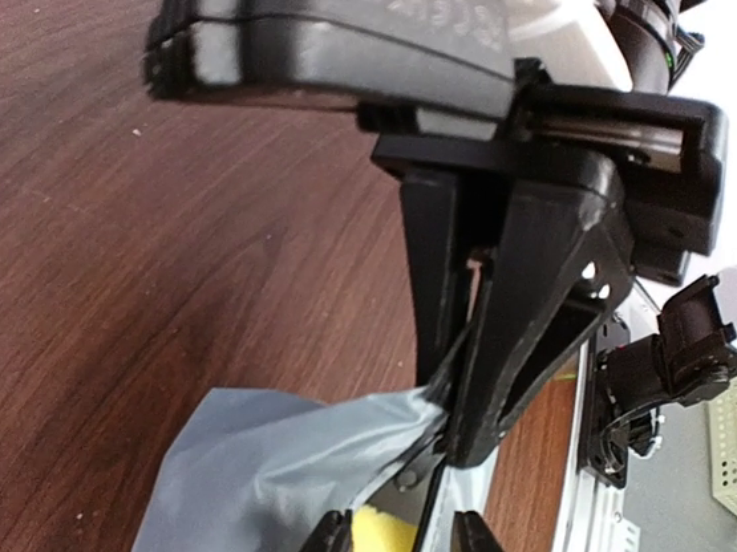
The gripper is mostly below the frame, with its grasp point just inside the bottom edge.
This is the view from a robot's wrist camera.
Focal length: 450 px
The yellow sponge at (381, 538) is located 25 mm from the end effector's fingertips.
